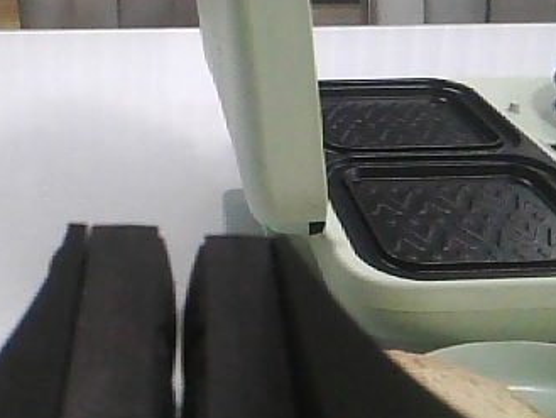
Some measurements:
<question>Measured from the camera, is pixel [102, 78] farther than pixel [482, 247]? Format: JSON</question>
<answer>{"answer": true}</answer>
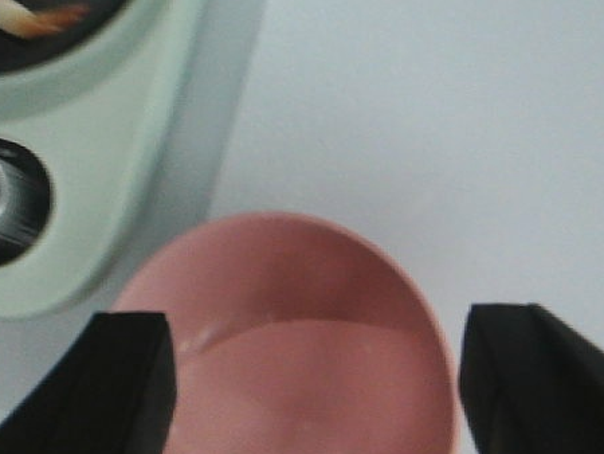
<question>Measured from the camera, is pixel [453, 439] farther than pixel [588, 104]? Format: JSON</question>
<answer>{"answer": false}</answer>
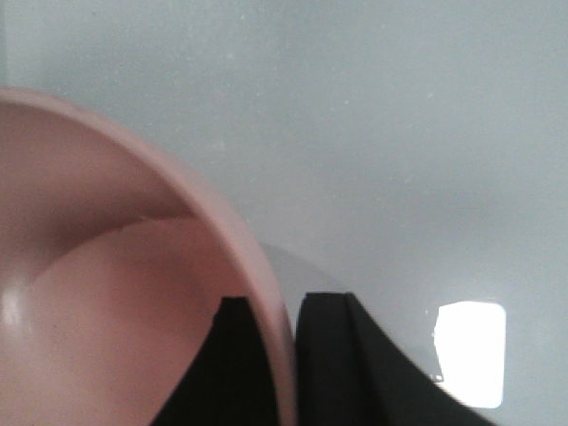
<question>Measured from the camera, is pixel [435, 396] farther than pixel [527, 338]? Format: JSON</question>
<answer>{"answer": false}</answer>
